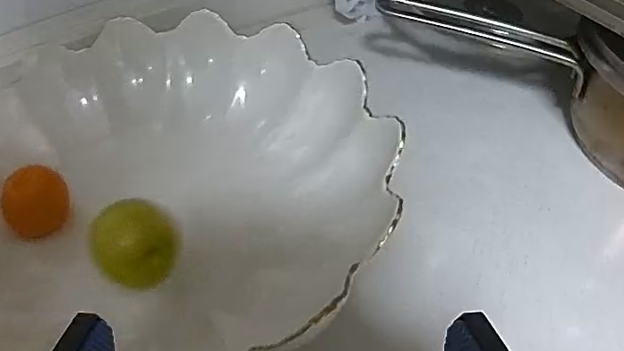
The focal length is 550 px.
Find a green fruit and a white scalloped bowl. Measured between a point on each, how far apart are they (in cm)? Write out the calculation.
Green fruit: pixel (134, 241), depth ~ 27.2 cm
White scalloped bowl: pixel (269, 160), depth ~ 36.1 cm
Offset in the image plane ~ 7.9 cm
Depth offset = 36.1 - 27.2 = 8.9 cm
Distance = sqrt(offset in the image plane**2 + depth offset**2) = sqrt(7.9**2 + 8.9**2) = 11.9 cm
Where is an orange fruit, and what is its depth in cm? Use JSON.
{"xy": [35, 201], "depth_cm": 30.4}
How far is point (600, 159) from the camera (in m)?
0.359
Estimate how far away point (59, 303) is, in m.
0.286
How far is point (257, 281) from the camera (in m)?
0.297
